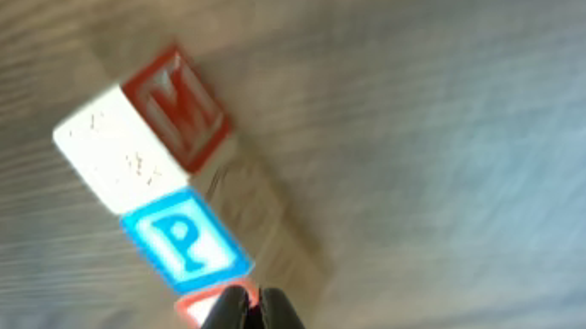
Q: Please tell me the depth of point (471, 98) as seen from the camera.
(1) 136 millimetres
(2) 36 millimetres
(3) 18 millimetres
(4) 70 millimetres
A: 1
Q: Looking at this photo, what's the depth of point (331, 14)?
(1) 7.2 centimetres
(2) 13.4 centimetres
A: 2
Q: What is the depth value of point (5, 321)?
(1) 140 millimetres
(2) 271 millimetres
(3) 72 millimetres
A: 2
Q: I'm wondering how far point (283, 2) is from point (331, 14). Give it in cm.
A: 1.2 centimetres
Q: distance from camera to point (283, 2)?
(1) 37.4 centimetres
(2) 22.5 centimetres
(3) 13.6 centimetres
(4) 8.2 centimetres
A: 3
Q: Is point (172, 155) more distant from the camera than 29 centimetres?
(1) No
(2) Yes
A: 1
